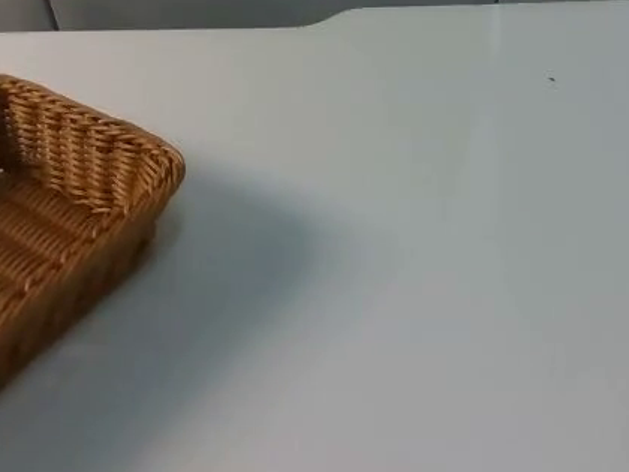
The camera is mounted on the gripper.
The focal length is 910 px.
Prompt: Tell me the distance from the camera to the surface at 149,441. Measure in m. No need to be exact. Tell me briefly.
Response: Roughly 0.49 m.

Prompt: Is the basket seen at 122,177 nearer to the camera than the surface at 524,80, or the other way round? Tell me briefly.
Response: That would be the basket seen at 122,177.

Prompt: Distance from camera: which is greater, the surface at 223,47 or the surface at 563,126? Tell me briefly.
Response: The surface at 223,47 is more distant.

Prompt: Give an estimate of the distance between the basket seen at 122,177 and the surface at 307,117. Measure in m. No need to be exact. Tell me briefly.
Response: The distance is about 0.16 m.

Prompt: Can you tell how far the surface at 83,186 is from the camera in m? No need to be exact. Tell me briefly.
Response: About 0.61 m from the camera.

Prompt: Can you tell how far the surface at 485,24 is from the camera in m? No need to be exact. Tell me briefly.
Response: Estimated at 0.75 m.

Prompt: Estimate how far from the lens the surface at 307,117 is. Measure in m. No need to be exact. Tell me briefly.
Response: Approximately 0.68 m.

